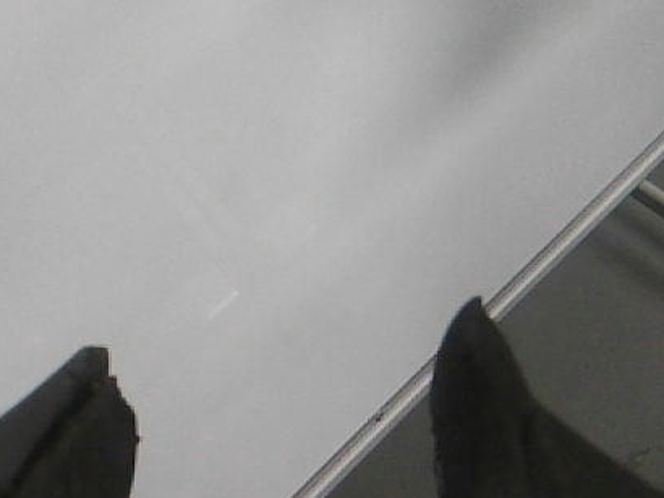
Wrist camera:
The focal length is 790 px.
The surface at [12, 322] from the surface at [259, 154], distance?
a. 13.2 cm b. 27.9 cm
a
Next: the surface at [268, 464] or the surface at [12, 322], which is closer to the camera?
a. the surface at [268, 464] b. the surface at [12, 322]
b
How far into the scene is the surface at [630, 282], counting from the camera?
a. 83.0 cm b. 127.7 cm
b
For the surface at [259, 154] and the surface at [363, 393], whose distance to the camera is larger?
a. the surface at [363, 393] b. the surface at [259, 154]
a
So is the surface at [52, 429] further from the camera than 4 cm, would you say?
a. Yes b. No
a
